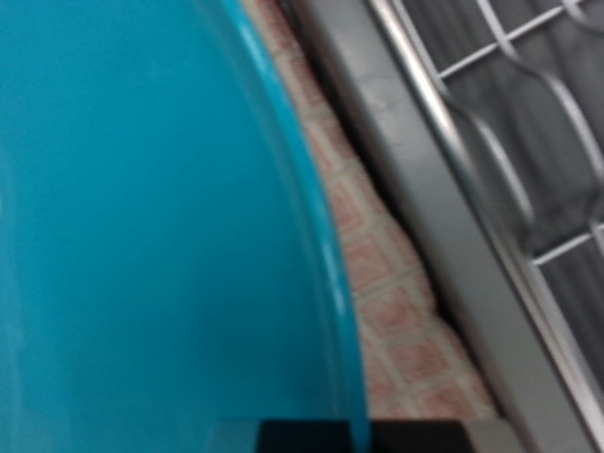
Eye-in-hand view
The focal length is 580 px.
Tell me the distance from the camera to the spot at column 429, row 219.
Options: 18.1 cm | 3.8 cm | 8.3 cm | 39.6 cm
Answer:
18.1 cm
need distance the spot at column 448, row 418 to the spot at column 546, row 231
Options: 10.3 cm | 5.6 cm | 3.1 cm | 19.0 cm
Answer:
10.3 cm
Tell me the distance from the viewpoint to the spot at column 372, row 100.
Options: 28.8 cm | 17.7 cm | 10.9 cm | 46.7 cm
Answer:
17.7 cm
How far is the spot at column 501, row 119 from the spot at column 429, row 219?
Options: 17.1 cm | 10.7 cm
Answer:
10.7 cm
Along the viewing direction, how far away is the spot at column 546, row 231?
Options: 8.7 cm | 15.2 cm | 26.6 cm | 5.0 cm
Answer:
26.6 cm
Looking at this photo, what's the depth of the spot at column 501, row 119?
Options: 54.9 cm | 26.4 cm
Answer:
26.4 cm
